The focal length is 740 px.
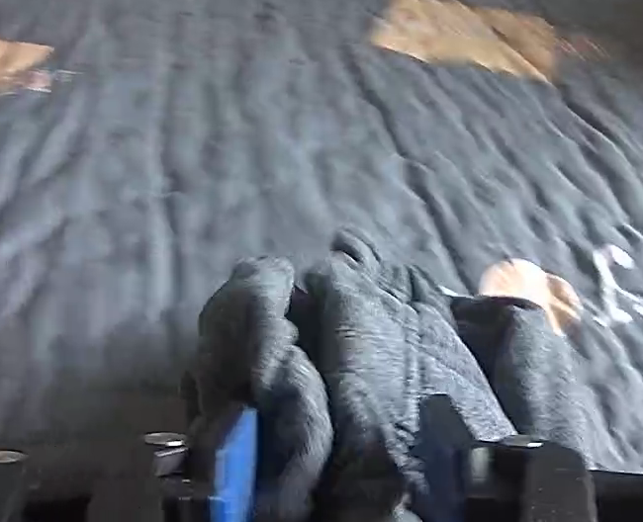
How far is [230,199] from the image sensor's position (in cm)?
47.0

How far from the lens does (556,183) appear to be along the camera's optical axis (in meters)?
0.50

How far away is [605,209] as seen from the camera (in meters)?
0.47

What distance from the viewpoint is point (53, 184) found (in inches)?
18.77

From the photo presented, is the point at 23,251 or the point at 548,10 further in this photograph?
the point at 548,10

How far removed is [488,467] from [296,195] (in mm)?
386

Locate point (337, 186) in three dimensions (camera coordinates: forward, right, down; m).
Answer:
(0.486, 0.011, -0.049)

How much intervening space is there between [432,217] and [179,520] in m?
0.39

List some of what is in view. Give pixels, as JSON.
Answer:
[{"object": "grey sweat garment", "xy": [372, 359]}]

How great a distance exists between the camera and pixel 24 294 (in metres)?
0.39

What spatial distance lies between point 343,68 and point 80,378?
0.40m

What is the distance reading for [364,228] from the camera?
0.45 m

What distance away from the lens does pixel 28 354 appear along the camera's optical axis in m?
0.35

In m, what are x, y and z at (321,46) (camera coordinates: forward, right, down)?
(0.685, 0.000, -0.203)

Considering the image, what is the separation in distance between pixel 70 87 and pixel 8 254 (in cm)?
24.0

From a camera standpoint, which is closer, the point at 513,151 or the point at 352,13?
the point at 513,151

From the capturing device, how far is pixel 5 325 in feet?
1.21

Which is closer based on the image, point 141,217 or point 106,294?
point 106,294
